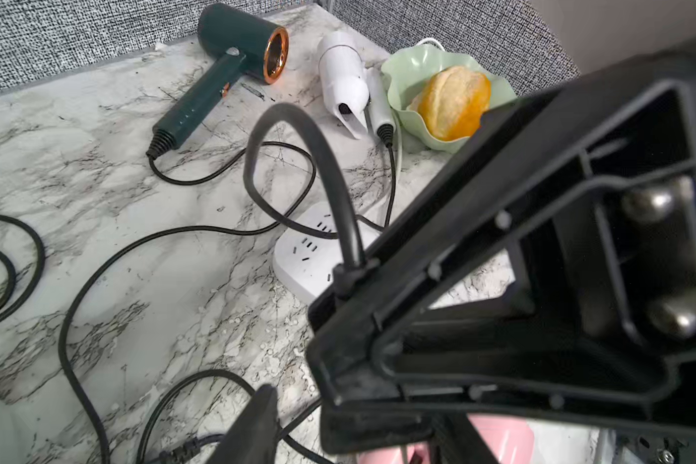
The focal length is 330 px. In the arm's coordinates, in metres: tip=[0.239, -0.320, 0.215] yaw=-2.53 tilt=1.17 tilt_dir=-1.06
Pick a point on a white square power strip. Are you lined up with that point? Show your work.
White square power strip: at (307, 256)
Where the gripper would land if it went straight down: (285, 461)
Gap right in the image ≈ 0.002 m
Gap up in the image ≈ 0.146 m
Image right, in the arm's axes = (cos(yaw), sin(yaw)) = (cos(-2.53), sin(-2.53)) = (-0.819, -0.574)
Image up, in the arm's axes = (-sin(yaw), cos(yaw)) = (0.574, -0.819)
Move = gap right * image right + gap up * image up = 0.002 * (-0.819, -0.574) + 0.146 * (0.574, -0.819) = (0.082, -0.121) m
New position = tip + move = (0.239, -0.320) + (0.082, -0.121) = (0.321, -0.441) m
Length of the move = sqrt(0.082^2 + (-0.121)^2) = 0.146 m
Lined up (within 0.02 m)? 0.146 >= 0.02, so no
